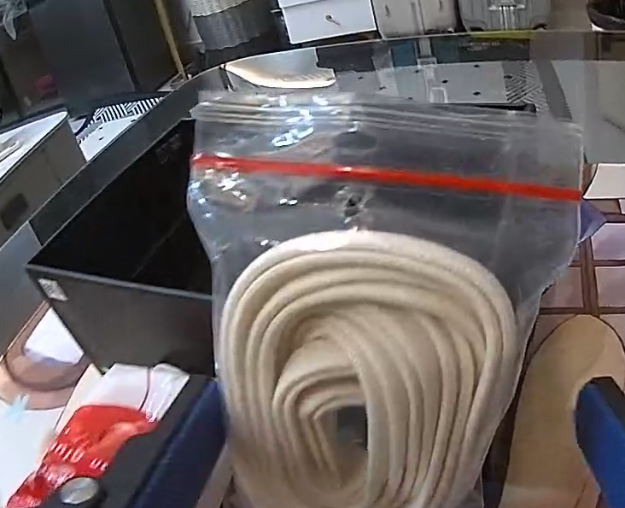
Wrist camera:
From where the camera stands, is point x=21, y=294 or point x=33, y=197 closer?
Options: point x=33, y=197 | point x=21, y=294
point x=21, y=294
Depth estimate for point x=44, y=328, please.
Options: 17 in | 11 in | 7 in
11 in
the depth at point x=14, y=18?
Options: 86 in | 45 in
86 in
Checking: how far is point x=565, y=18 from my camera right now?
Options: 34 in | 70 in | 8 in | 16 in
70 in
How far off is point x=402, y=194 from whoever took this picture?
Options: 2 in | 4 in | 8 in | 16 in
4 in
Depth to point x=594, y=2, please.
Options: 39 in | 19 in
39 in
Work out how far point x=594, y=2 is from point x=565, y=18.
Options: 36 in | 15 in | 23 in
36 in
